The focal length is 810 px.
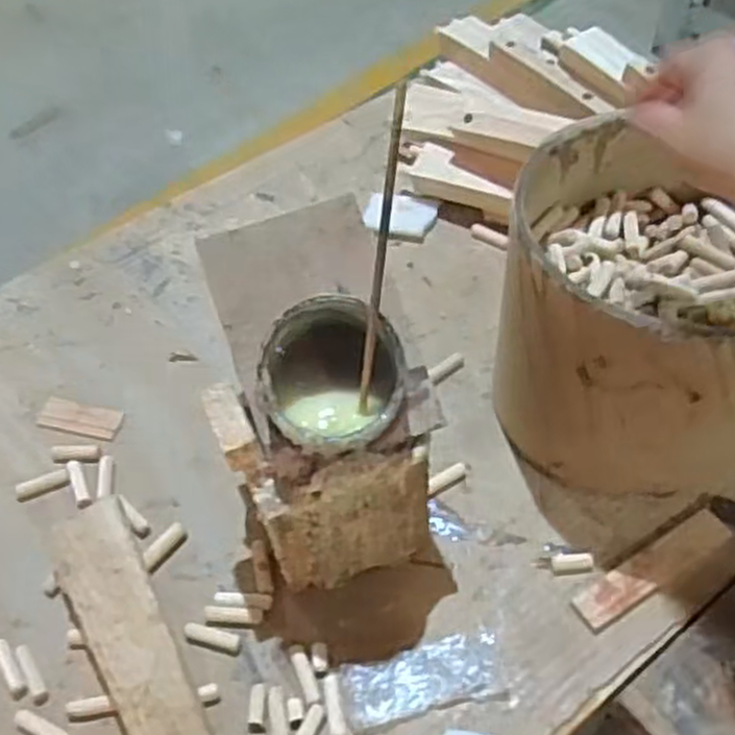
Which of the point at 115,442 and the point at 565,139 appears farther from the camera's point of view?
the point at 115,442

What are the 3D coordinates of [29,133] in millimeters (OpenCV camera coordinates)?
(-973, -672, 2385)

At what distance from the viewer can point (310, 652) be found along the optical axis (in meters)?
0.539

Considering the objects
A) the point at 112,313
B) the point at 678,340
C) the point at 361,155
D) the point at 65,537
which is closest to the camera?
the point at 678,340

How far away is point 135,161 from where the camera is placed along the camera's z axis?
90.63 inches

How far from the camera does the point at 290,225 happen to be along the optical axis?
0.518m

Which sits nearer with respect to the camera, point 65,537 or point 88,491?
point 65,537

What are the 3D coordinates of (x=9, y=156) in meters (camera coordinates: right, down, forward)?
(-1.005, -0.591, 2.326)

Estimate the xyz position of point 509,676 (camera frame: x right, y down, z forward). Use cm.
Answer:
(9.4, 20.4, 52.6)

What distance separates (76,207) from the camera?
2.188 metres

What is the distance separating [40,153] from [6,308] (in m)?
1.768

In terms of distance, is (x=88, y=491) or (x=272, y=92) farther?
(x=272, y=92)

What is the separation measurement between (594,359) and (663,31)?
231.5 cm

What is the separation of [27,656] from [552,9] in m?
2.655

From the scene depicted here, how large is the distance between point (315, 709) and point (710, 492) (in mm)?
327

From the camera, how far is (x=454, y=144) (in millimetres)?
782

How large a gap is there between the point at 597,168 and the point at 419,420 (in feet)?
0.834

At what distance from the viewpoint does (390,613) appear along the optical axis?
0.556 metres

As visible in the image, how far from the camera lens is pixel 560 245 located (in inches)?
22.61

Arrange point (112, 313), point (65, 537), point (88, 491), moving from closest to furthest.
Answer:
point (65, 537)
point (88, 491)
point (112, 313)

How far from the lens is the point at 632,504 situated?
1.968 ft

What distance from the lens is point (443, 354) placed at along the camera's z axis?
70.6 cm

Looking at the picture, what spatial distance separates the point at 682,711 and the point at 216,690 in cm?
30.1
